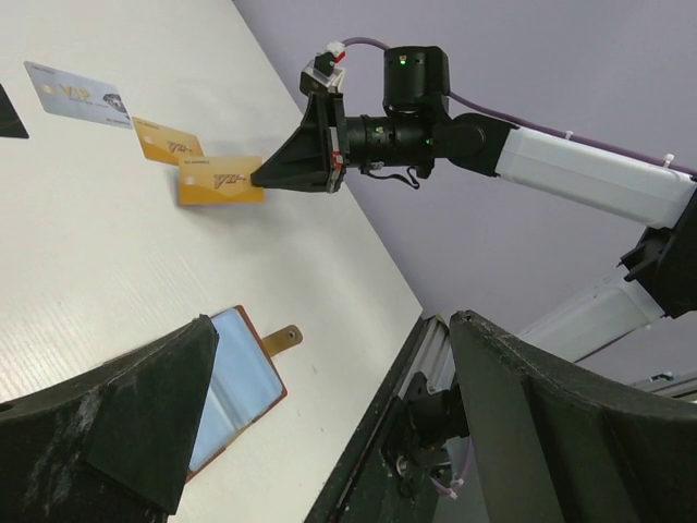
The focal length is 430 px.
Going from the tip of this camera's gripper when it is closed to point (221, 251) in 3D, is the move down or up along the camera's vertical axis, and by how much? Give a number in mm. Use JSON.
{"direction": "up", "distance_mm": 36}

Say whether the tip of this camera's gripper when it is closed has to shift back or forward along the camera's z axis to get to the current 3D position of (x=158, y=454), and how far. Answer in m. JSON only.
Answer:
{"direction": "back", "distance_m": 0.045}

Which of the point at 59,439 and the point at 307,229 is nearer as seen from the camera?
the point at 59,439

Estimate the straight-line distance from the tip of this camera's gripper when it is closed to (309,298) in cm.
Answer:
40.5

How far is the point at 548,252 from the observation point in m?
0.75

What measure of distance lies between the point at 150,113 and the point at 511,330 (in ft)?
2.28

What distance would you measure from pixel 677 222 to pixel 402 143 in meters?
0.28

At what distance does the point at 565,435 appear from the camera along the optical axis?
0.07 meters

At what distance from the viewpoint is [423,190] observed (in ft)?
2.65

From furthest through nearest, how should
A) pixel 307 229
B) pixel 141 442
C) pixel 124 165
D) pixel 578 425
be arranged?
1. pixel 307 229
2. pixel 124 165
3. pixel 141 442
4. pixel 578 425

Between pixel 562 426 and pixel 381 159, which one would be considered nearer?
pixel 562 426

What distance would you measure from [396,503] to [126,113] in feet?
1.73

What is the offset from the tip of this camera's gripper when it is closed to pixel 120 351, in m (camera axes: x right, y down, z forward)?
(-0.168, 0.045, 0.169)

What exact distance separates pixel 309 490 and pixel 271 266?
0.25m

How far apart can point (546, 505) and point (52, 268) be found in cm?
34.5

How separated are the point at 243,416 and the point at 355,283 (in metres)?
0.33

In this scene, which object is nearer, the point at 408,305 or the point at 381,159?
the point at 381,159

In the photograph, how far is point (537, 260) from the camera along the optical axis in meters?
0.76

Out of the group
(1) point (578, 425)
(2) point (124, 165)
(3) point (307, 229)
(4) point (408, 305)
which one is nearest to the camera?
(1) point (578, 425)

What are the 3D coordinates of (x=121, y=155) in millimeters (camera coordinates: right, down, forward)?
(-223, -108, 410)

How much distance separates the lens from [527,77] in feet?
2.27

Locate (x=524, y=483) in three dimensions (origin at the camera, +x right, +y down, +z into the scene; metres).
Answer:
(0.035, 0.044, 0.086)

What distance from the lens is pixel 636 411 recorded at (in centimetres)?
6.0

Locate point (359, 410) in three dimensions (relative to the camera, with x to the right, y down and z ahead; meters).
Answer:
(0.011, 0.177, 0.525)

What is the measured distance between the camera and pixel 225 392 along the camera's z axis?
0.36m

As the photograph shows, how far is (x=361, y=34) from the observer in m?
0.77

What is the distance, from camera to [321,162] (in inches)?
18.13
